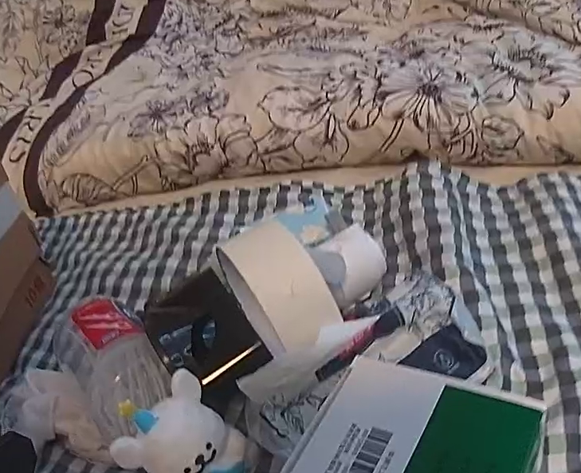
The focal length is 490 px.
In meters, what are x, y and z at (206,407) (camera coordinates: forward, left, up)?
(0.221, 0.042, -0.078)

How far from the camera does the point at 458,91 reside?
1.355 feet

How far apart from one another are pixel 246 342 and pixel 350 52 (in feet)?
1.210

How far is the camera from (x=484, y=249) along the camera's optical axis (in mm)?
331

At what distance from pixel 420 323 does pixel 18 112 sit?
663 millimetres

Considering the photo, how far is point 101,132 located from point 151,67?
0.174 meters

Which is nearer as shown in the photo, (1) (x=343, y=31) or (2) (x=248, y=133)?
(2) (x=248, y=133)

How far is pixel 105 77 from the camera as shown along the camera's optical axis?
65.4cm

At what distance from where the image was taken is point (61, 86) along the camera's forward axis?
0.678 meters

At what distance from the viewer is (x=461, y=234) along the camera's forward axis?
329 mm

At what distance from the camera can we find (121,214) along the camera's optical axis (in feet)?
1.622

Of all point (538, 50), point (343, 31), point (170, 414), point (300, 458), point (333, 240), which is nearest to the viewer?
point (300, 458)

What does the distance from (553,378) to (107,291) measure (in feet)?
1.113

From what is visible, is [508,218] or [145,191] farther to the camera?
[145,191]

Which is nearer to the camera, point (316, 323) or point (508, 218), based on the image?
point (316, 323)

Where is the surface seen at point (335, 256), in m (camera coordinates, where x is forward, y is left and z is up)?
(0.295, -0.027, -0.012)

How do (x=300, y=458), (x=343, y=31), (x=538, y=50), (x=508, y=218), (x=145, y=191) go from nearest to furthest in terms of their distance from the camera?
1. (x=300, y=458)
2. (x=508, y=218)
3. (x=538, y=50)
4. (x=145, y=191)
5. (x=343, y=31)

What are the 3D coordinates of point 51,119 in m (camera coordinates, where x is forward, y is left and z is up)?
(0.606, 0.329, 0.173)

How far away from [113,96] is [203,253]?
1.085 ft

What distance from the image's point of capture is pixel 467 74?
428 mm

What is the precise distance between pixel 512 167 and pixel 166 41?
57.1 centimetres

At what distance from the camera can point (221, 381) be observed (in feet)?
0.754

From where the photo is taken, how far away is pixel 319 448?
0.157 m
